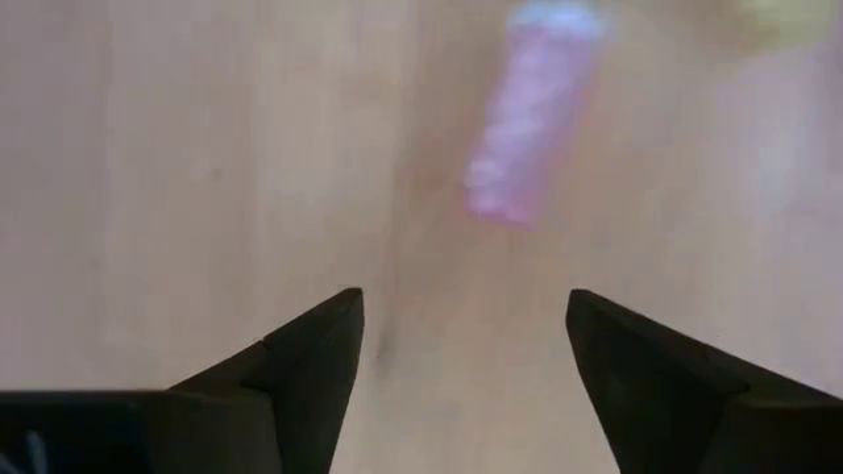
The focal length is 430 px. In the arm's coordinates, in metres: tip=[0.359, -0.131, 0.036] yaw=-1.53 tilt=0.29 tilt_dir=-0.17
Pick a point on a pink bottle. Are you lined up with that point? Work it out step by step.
Pink bottle: at (526, 127)
Spot straight below the gripper: (446, 286)
Gap right in the picture ~ 0.027 m
Gap up in the picture ~ 0.056 m
Picture right, in the arm's axes = (cos(yaw), sin(yaw)) = (cos(-1.53), sin(-1.53)) = (0.041, -0.999)
Picture up, in the arm's axes = (-sin(yaw), cos(yaw)) = (0.999, 0.041)
Move = gap right * picture right + gap up * picture up = 0.027 * (0.041, -0.999) + 0.056 * (0.999, 0.041) = (0.057, -0.025) m
New position = tip + move = (0.359, -0.131) + (0.057, -0.025) = (0.416, -0.156) m
Length of the move = sqrt(0.057**2 + (-0.025)**2) = 0.062 m
Lined up (within 0.02 m)? 0.062 >= 0.02, so no
